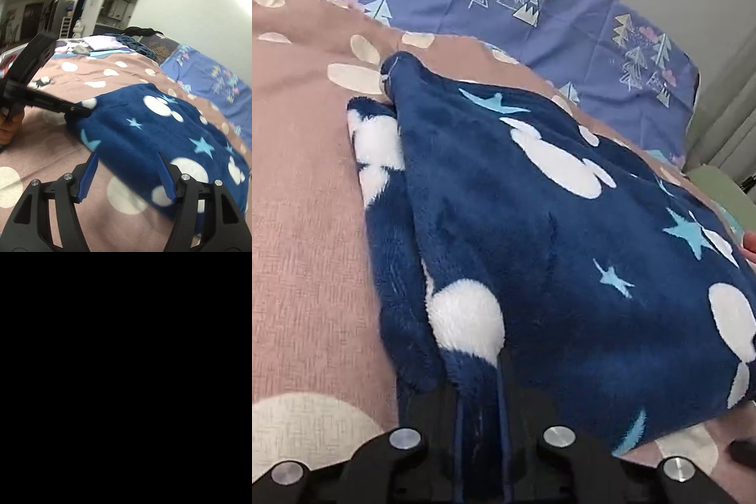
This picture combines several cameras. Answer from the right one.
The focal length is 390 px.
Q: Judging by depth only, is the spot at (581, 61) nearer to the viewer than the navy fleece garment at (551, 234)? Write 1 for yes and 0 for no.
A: 0
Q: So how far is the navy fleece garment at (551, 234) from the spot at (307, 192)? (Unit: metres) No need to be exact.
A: roughly 0.11 m
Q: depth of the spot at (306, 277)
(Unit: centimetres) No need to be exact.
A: Roughly 13 cm from the viewpoint.
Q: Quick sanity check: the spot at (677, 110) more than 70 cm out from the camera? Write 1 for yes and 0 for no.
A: 1
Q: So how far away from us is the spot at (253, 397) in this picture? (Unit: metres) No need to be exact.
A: The camera is 0.09 m from the spot at (253, 397).
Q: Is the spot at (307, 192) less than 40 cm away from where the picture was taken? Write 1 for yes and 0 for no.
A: 1
